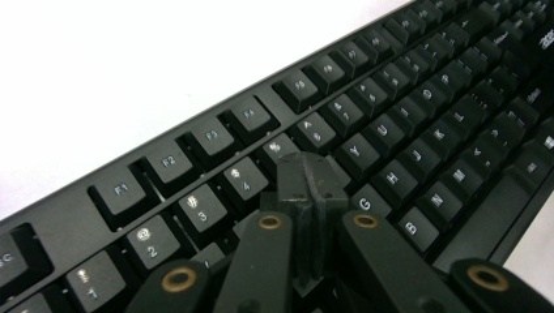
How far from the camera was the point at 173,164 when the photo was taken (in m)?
0.10

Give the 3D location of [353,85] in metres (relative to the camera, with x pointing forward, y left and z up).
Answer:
(0.142, -0.038, 0.036)

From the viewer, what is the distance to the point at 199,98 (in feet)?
0.48

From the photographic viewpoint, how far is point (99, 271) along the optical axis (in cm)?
8.7

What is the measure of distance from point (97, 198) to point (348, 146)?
9.8cm

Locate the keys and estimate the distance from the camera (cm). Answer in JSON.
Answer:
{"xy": [392, 131], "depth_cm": 13.0}

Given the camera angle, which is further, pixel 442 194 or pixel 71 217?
pixel 442 194

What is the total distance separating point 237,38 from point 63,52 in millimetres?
91

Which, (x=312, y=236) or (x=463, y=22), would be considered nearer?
(x=312, y=236)

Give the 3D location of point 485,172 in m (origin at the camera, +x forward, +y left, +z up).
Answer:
(0.130, -0.096, -0.007)

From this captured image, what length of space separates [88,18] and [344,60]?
5.65 inches

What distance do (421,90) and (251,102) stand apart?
0.290ft

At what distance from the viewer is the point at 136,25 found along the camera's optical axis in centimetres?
16.1

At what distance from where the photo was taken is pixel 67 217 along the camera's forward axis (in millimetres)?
94

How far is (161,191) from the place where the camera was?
0.336ft

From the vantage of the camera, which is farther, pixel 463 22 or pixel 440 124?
pixel 463 22

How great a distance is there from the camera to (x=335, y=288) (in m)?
0.08

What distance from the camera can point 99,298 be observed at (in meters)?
0.08
